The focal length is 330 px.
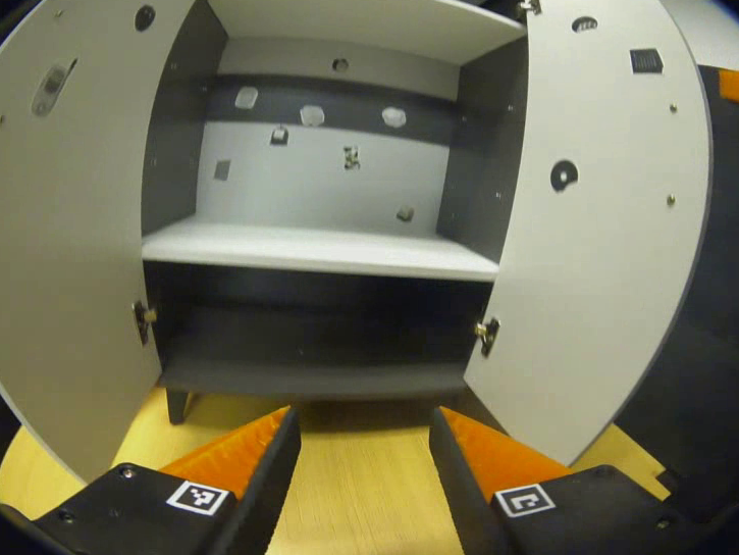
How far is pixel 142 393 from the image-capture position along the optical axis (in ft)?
0.956

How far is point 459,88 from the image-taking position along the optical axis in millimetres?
555

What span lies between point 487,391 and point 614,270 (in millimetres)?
236

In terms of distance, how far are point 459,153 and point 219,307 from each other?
0.558 m

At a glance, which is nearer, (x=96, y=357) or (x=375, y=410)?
(x=96, y=357)

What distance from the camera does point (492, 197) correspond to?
457 mm

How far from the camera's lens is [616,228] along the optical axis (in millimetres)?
227

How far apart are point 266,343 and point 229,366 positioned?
83 mm

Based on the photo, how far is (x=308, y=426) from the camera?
0.441m

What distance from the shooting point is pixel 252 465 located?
0.284 feet

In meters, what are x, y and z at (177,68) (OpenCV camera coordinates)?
(-0.257, -0.317, 0.292)

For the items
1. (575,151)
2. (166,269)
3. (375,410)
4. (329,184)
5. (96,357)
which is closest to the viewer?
(96,357)

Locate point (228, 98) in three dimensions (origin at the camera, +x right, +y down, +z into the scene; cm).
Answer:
(-26.8, -38.7, 49.2)

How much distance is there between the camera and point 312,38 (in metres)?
0.468

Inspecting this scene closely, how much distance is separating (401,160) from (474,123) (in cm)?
16.8

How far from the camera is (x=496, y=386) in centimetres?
36.0

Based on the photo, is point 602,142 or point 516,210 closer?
point 602,142

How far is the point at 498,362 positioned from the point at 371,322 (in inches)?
10.33

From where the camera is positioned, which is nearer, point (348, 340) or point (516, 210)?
point (516, 210)

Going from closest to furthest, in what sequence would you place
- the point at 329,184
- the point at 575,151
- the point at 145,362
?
the point at 575,151 → the point at 145,362 → the point at 329,184

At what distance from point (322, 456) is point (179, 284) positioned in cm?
38.2

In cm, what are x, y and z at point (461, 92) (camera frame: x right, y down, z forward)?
(19.0, -43.3, 55.4)

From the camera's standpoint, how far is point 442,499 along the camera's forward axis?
326mm
